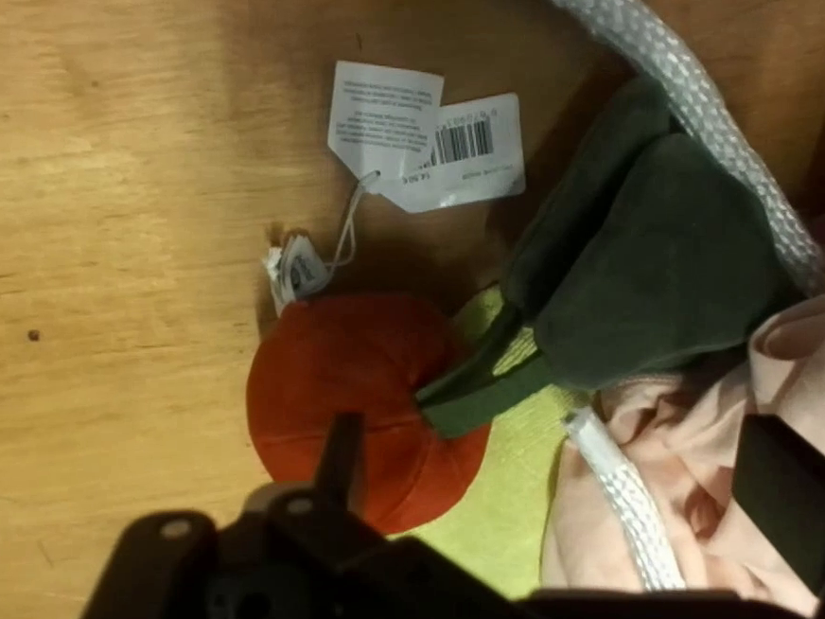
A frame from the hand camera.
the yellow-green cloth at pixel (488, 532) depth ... 28.0 centimetres
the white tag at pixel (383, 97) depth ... 20.8 centimetres
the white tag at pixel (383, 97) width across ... 3.2 centimetres
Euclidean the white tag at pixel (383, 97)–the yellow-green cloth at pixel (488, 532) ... 17.1 centimetres
